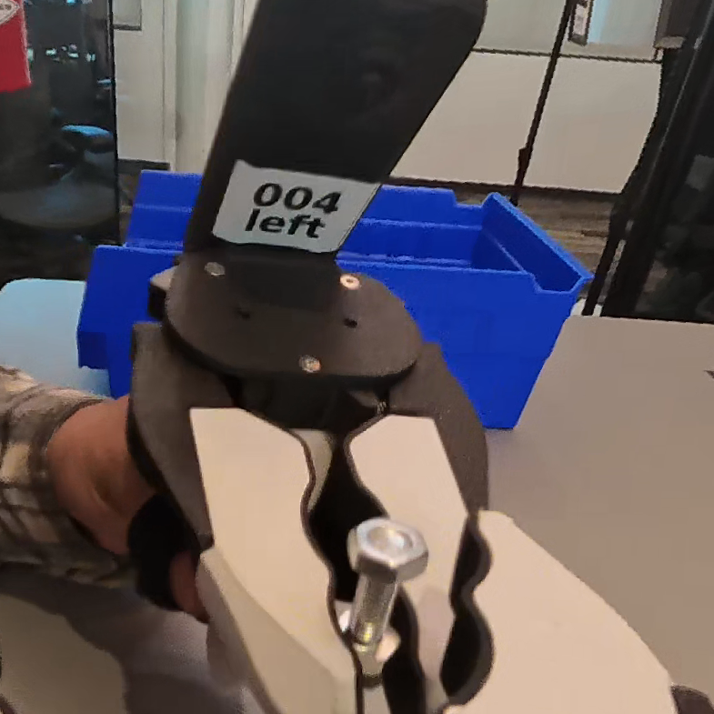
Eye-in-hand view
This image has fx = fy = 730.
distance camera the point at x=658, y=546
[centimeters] ~40.5 cm
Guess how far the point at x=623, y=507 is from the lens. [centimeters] ~43.9 cm
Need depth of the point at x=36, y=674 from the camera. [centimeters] ~24.8 cm
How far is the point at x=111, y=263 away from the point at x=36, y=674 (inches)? ~9.5 in
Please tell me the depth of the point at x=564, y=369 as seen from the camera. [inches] ~24.5 in
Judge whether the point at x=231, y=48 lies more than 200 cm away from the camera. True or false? true
